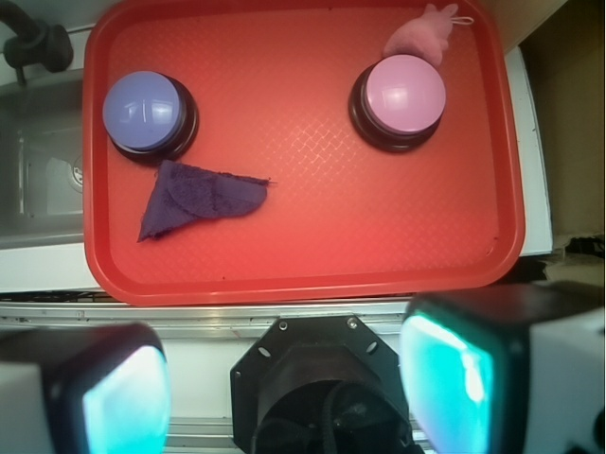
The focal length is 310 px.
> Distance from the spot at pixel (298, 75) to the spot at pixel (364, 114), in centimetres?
7.7
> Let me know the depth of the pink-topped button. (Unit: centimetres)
25.6
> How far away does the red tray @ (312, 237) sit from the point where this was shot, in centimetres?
28.7
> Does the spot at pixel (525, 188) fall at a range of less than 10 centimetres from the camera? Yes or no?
No
